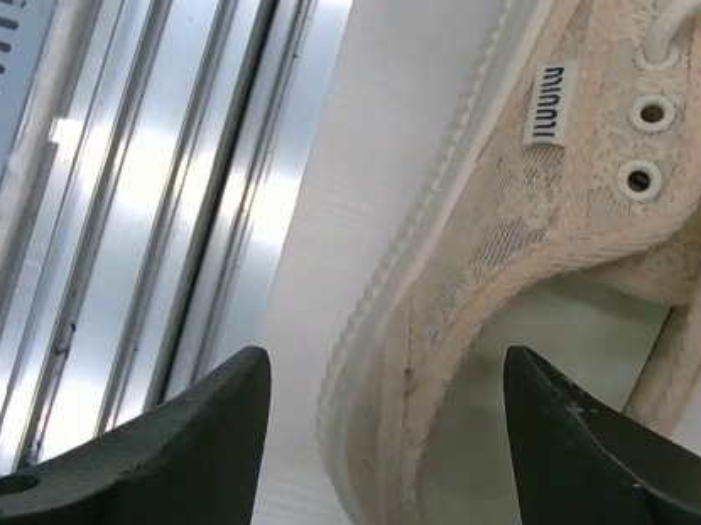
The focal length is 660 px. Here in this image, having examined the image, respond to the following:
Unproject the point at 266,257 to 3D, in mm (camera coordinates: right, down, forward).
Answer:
(-40, -2, 323)

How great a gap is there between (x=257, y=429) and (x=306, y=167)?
0.649 feet

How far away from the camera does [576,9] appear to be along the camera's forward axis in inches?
5.96

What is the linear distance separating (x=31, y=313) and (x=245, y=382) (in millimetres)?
221

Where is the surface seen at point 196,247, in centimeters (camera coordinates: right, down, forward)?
(-7.3, -0.7, 32.2)

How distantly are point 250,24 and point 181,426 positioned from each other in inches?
10.49

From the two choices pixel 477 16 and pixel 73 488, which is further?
pixel 477 16

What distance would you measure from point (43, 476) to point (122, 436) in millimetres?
16

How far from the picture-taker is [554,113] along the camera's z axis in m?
0.147

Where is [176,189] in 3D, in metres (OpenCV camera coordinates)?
(-0.082, -0.034, 0.320)

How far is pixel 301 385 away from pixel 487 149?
19.2 cm

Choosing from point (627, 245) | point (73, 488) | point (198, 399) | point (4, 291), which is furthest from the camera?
point (4, 291)

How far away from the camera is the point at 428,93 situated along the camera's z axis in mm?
325

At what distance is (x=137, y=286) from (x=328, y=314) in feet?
0.294

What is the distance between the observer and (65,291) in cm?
31.4

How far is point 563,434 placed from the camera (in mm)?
100

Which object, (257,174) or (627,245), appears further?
(257,174)

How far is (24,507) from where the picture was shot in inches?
2.62

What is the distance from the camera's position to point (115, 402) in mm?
314

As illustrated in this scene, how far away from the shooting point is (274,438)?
314 mm

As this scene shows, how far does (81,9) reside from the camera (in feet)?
1.046

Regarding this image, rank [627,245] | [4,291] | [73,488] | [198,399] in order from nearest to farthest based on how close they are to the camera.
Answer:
1. [73,488]
2. [198,399]
3. [627,245]
4. [4,291]

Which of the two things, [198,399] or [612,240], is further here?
[612,240]
